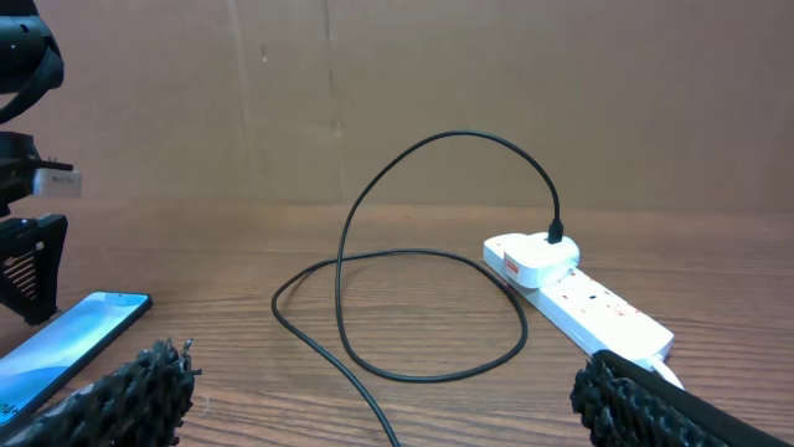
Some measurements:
Input: Moving forward 50 centimetres along where it's aimed, does the hand stay short of the socket seen at (596, 304)? Write 1 for yes and 0 for no.
Output: 0
Input: To get my fingers lined up with the white adapter seen at (531, 258), which way and how far do I move sideways?
Output: 12.9 centimetres to the right.
Input: Compute the lateral displacement of the socket seen at (596, 304) from the center of the fingertips.
Output: 17.8 centimetres to the right.
